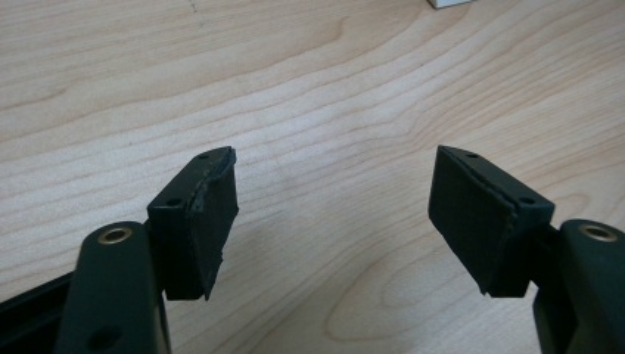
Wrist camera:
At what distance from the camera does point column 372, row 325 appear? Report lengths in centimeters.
It's roughly 10.9 centimeters from the lens.

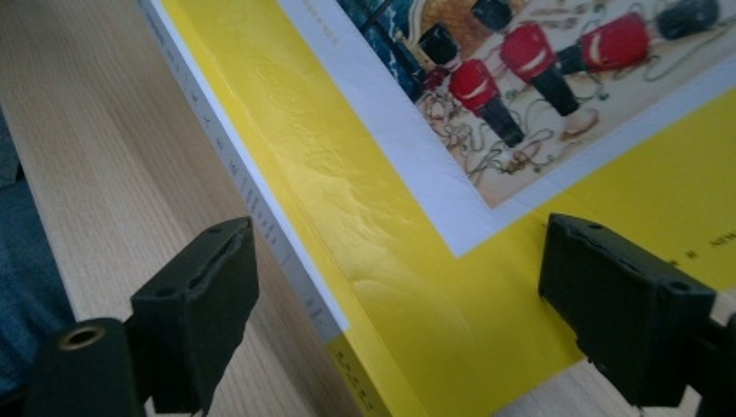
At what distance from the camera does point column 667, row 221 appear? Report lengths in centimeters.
It's roughly 9.1 centimeters from the lens.

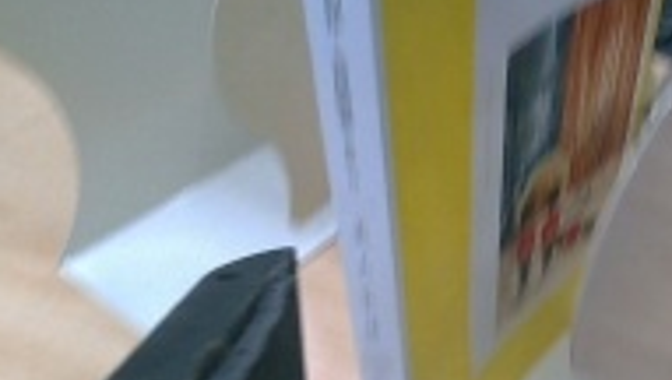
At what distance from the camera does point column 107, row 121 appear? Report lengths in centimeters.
It's roughly 36.7 centimeters from the lens.

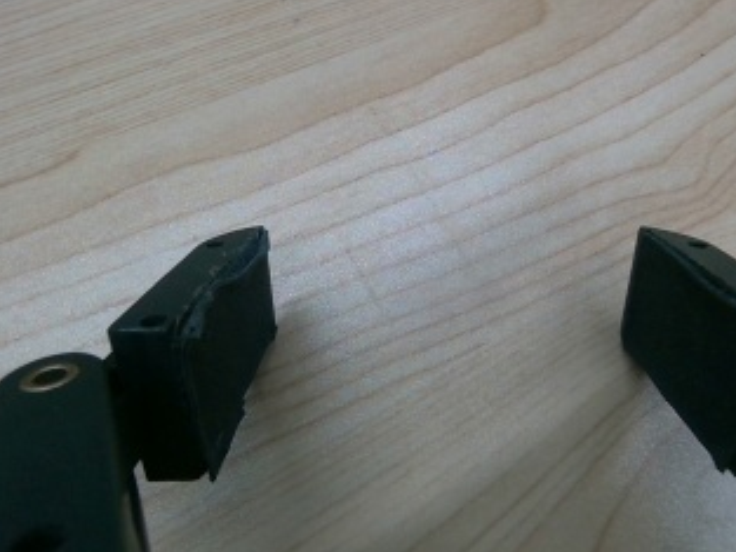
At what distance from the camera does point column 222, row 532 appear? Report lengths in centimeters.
It's roughly 9.3 centimeters from the lens.

